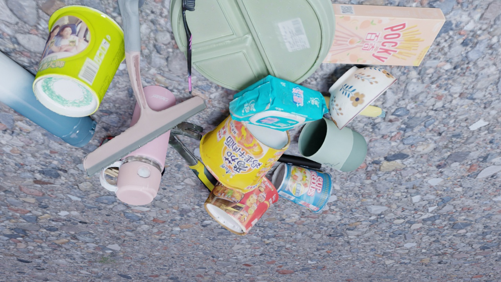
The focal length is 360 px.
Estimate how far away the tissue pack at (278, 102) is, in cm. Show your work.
Edge pixels: (235, 94), (324, 114)
True size across the line of sight ≈ 14.1 cm
Apparent size = √((324 - 235)² + (114 - 94)²) = 91 px
Depth = focal length × true size / apparent size = 360 × 14.1 / 91 = 55.8 cm
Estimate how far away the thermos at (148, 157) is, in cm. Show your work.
Edge pixels: (172, 92), (119, 200)
True size across the line of sight ≈ 19.0 cm
Apparent size = √((172 - 119)² + (200 - 92)²) = 120 px
Depth = focal length × true size / apparent size = 360 × 19.0 / 120 = 57.0 cm
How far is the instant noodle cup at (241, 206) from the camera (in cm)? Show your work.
Edge pixels: (265, 177), (220, 225)
True size across the line of sight ≈ 13.9 cm
Apparent size = √((265 - 220)² + (225 - 177)²) = 66 px
Depth = focal length × true size / apparent size = 360 × 13.9 / 66 = 75.8 cm
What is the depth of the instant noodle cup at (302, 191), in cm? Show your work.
Edge pixels: (272, 176), (330, 195)
True size across the line of sight ≈ 13.6 cm
Apparent size = √((330 - 272)² + (195 - 176)²) = 61 px
Depth = focal length × true size / apparent size = 360 × 13.6 / 61 = 80.3 cm
